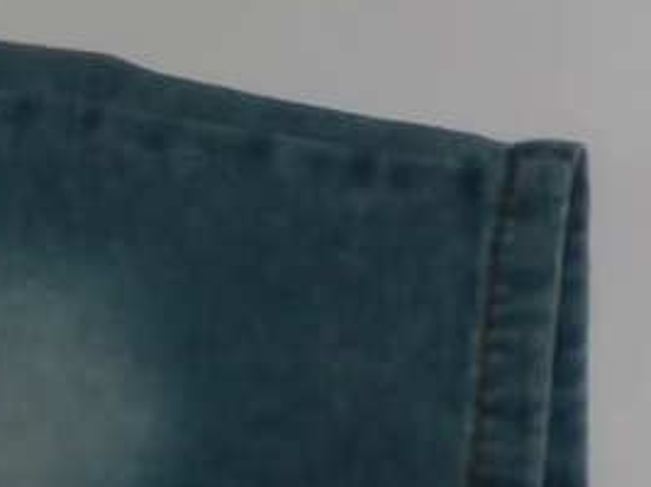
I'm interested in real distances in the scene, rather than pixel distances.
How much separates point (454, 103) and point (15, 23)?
0.127 m

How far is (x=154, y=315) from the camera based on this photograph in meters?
0.360

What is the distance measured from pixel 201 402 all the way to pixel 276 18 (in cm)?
12.8

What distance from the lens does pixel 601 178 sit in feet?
1.262

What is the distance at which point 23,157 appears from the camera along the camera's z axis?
388 millimetres

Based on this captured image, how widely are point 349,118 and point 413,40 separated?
0.036 m

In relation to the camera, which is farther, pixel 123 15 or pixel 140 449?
pixel 123 15

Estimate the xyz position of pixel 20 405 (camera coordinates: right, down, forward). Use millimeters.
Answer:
(-72, 38, 345)

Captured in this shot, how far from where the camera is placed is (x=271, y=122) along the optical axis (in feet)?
1.294

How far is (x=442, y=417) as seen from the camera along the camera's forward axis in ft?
1.119

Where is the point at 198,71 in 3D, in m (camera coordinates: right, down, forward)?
(-0.035, -0.047, 0.410)

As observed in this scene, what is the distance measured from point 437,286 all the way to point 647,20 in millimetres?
110

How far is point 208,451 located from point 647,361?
0.349 ft

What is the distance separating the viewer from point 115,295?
1.191ft

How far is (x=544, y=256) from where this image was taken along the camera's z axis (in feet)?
1.193

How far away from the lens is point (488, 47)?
413 mm

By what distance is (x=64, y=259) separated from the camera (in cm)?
37.0

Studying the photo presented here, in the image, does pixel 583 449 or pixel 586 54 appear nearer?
pixel 583 449

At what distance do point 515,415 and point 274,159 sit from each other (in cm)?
9.6

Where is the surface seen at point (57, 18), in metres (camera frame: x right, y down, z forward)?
(-0.076, -0.064, 0.424)
